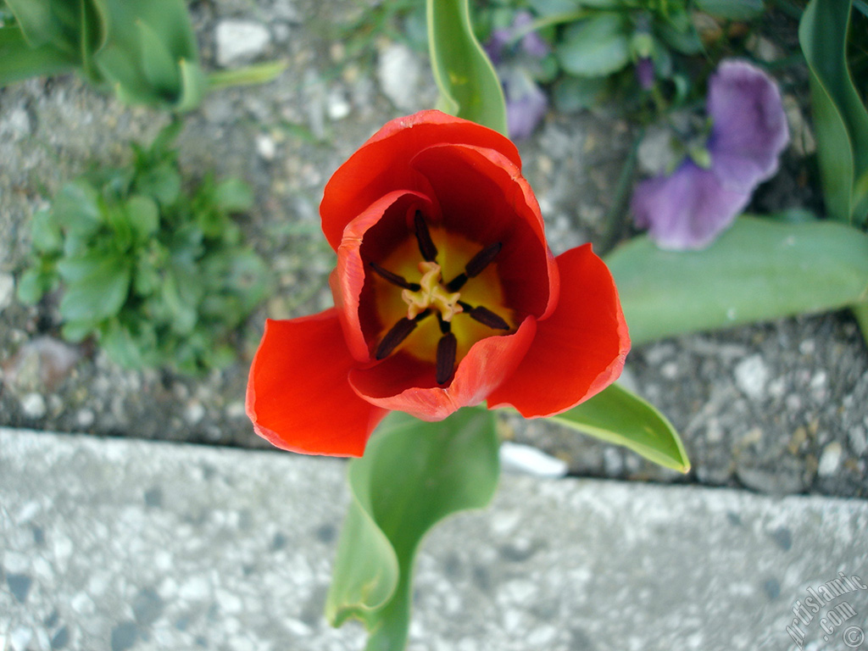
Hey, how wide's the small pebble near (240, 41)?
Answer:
Roughly 0.019 m
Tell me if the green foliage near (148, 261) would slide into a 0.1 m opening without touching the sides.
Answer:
Yes
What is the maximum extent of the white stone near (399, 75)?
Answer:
Roughly 0.024 m
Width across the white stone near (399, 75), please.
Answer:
Roughly 0.016 m
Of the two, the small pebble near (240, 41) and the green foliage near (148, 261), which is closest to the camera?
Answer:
The green foliage
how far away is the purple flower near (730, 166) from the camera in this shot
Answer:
Roughly 0.280 m
